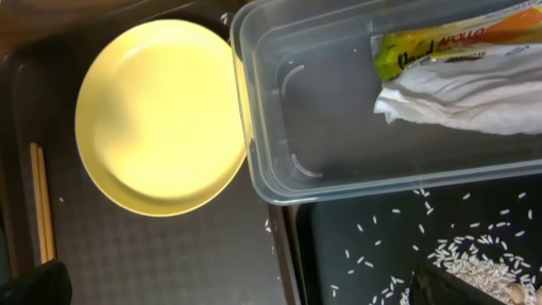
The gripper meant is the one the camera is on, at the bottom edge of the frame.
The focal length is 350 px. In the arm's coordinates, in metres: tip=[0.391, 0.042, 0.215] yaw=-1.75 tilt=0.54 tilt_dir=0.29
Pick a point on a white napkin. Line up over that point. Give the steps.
White napkin: at (489, 92)
Spot straight below the gripper: (301, 217)
Offset right in the picture: about 0.140 m
Offset up in the picture: about 0.097 m
Picture right, in the arm's axes = (cos(yaw), sin(yaw)) = (cos(-1.75), sin(-1.75)) = (-0.178, -0.984)
Picture up, in the arm's axes = (-sin(yaw), cos(yaw)) = (0.984, -0.178)
Move = offset right * picture right + offset up * picture up = 0.140 * (-0.178, -0.984) + 0.097 * (0.984, -0.178) = (0.071, -0.155) m
Target = tip + move = (0.391, 0.042) + (0.071, -0.155) = (0.462, -0.113) m
Length of the move = sqrt(0.071^2 + (-0.155)^2) = 0.170 m
Already lined up (within 0.02 m)? 0.170 >= 0.02, so no
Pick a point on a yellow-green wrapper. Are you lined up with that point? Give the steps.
Yellow-green wrapper: at (461, 37)
Spot straight below the gripper: (301, 217)
Offset right in the picture: about 0.123 m
Offset up in the picture: about 0.141 m
Picture right, in the arm's axes = (cos(yaw), sin(yaw)) = (cos(-1.75), sin(-1.75)) = (-0.178, -0.984)
Picture up, in the arm's axes = (-sin(yaw), cos(yaw)) = (0.984, -0.178)
Move = offset right * picture right + offset up * picture up = 0.123 * (-0.178, -0.984) + 0.141 * (0.984, -0.178) = (0.117, -0.146) m
Target = tip + move = (0.391, 0.042) + (0.117, -0.146) = (0.508, -0.104) m
Length of the move = sqrt(0.117^2 + (-0.146)^2) = 0.187 m
Lined up (within 0.02 m)? 0.187 >= 0.02, so no
